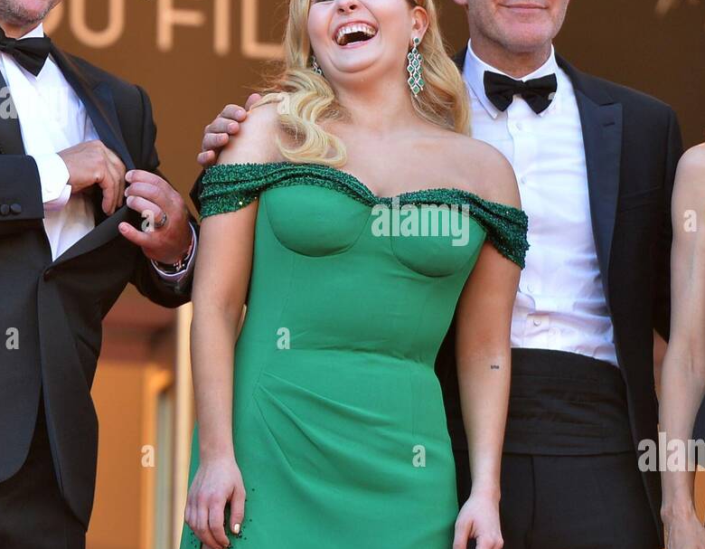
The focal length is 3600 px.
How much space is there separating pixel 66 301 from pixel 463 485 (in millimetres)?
835

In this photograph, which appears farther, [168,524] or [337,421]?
[168,524]

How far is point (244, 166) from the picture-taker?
256 inches

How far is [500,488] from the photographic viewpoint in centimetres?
682

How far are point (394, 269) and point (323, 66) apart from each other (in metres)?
0.58

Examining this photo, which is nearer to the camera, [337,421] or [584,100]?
[337,421]

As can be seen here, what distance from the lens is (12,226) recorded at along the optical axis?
6653mm

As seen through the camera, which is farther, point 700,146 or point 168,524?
point 168,524

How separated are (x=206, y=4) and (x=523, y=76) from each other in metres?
4.06

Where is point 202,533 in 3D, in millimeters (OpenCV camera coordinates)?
(-258, 444, 6183)

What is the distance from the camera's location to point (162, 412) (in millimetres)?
13017

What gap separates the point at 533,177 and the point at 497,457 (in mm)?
965

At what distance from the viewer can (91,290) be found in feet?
22.7

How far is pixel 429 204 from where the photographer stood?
6514 millimetres

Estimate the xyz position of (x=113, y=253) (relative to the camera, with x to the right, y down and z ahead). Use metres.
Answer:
(-0.46, -0.04, 6.99)

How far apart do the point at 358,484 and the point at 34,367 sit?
727 mm

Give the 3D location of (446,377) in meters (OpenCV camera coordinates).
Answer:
(0.18, 0.20, 6.97)

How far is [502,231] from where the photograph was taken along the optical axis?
6664mm

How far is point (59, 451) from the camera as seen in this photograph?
6649 millimetres

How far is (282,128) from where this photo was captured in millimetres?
6647

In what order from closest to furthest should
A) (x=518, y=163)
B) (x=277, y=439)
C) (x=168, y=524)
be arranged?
(x=277, y=439) → (x=518, y=163) → (x=168, y=524)

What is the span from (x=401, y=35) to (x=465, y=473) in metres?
0.85

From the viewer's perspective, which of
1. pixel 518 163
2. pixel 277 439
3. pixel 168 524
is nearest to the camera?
pixel 277 439
